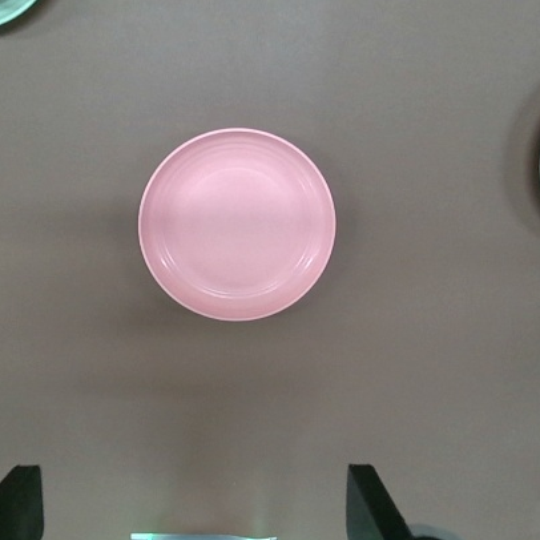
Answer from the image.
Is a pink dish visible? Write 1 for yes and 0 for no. 1
